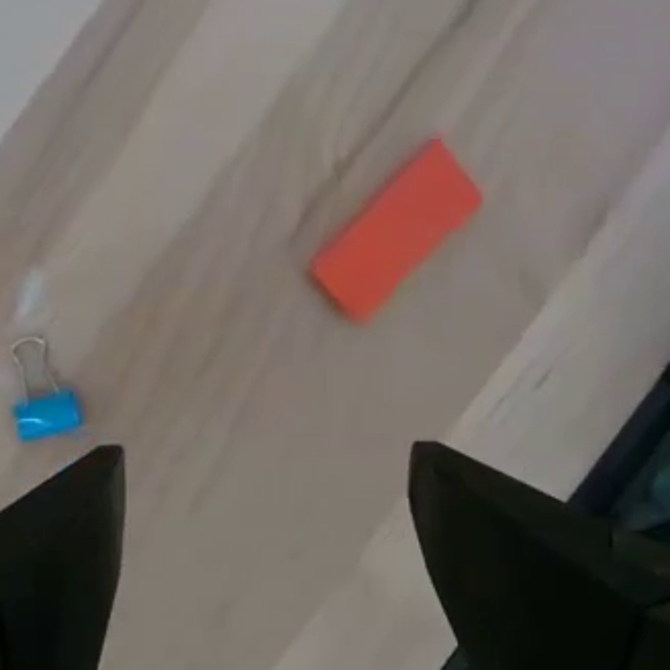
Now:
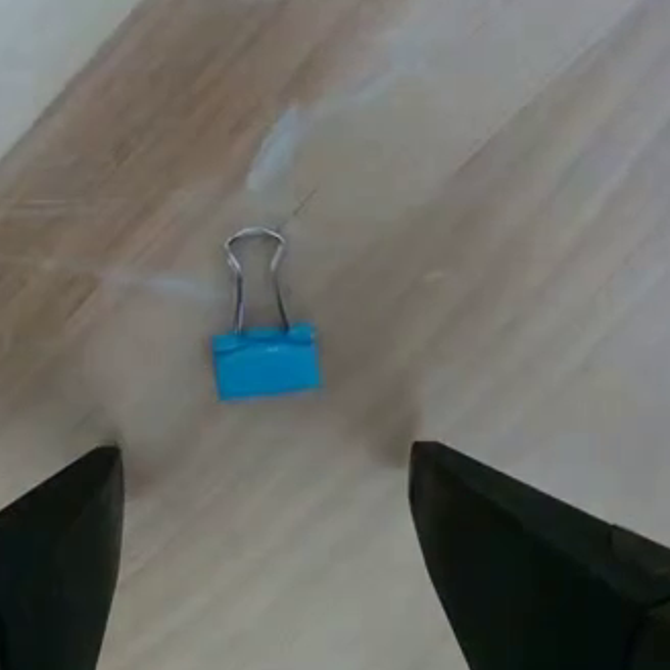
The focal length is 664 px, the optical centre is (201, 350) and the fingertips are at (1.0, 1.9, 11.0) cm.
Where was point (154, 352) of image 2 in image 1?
out of view
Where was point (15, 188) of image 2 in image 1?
out of view
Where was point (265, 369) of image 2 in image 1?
[48, 419]
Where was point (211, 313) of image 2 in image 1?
[10, 392]
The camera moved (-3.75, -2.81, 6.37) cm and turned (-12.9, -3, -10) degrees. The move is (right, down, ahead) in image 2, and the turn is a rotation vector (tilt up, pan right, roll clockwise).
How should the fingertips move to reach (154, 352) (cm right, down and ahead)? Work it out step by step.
Match in image 1: out of view, so can't triangulate
Estimated depth ≈ 10.0 cm
Right of the camera = (x - centre x) · depth / focal length = (154 - 201) · 10.0 / 664 = -0.7 cm
Down from the camera = (y - centre y) · depth / focal length = (352 - 350) · 10.0 / 664 = 0.0 cm
From the fingertips = (right, down, depth) - fingertips = (-0.7, 0.0, 10.0) - (1.0, 1.9, 11.0) = (-1.7, -1.9, -1.0) cm
Between the fingers? no
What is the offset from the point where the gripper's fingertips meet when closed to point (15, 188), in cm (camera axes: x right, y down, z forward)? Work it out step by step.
Match in image 1: out of view, so can't triangulate
Estimated depth ≈ 9.0 cm
Right of the camera = (x - centre x) · depth / focal length = (15 - 201) · 9.0 / 664 = -2.5 cm
Down from the camera = (y - centre y) · depth / focal length = (188 - 350) · 9.0 / 664 = -2.2 cm
From the fingertips = (right, down, depth) - fingertips = (-2.5, -2.2, 9.0) - (1.0, 1.9, 11.0) = (-3.5, -4.1, -2.0) cm
Between the fingers? no
